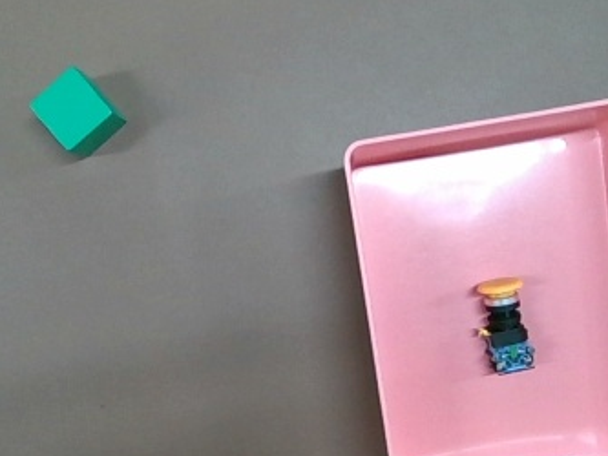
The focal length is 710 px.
### If I flick the glossy pink plastic rectangular bin located at (x=555, y=199) sideways toward whichever left-or-right border of the image is closest, does it go right or left?
Right

### Held up at the same distance, which would hide a larger area of the wall behind it, the green cube located at (x=73, y=108) or the glossy pink plastic rectangular bin located at (x=555, y=199)?
The glossy pink plastic rectangular bin

